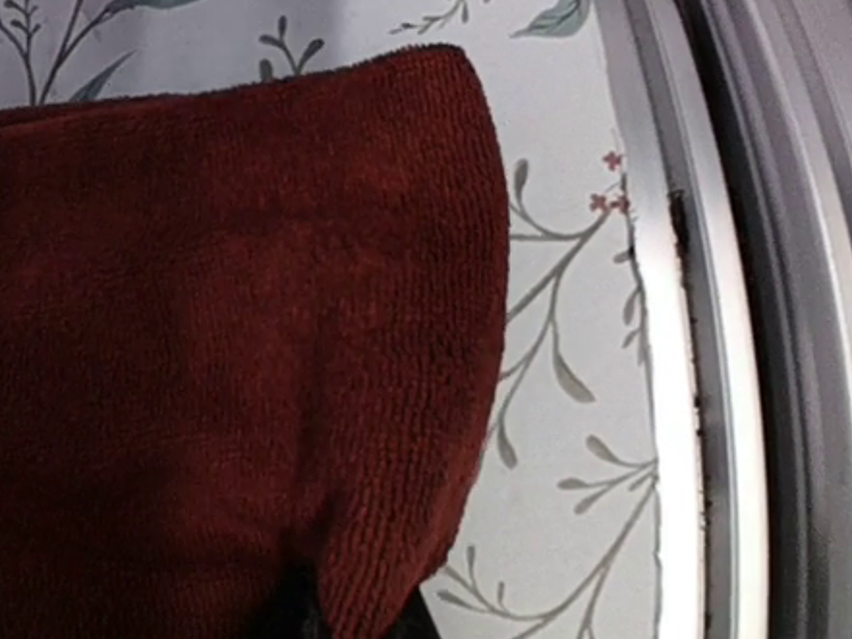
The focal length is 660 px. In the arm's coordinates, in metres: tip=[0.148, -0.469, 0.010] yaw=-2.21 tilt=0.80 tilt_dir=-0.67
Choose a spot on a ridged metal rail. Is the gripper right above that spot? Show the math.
Ridged metal rail: pixel (820, 288)
Where the gripper would land: (351, 592)
Gap right in the image ≈ 0.103 m
Gap up in the image ≈ 0.052 m
Image right, in the arm's axes = (cos(yaw), sin(yaw)) = (cos(-2.21), sin(-2.21)) = (-0.597, -0.803)
Image up, in the arm's axes = (-sin(yaw), cos(yaw)) = (0.803, -0.597)
Move = gap right × image right + gap up × image up = 0.103 × (-0.597, -0.803) + 0.052 × (0.803, -0.597) = (-0.020, -0.114) m
Goal = tip + move = (0.148, -0.469) + (-0.020, -0.114) = (0.128, -0.583) m
Distance to move = √((-0.020)² + (-0.114)²) = 0.116 m
Lined up (within 0.02 m)? 0.116 ≥ 0.02, so no
